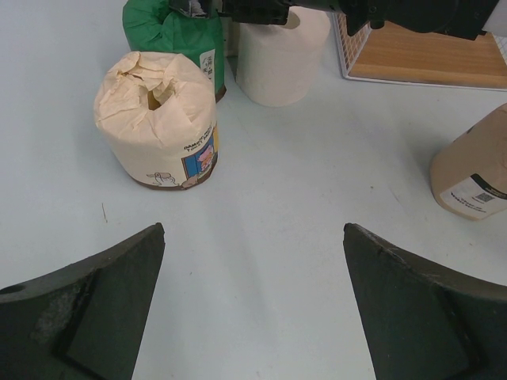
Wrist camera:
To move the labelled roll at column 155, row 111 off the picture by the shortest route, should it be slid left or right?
Left
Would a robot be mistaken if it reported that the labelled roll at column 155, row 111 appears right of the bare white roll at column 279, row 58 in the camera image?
Yes
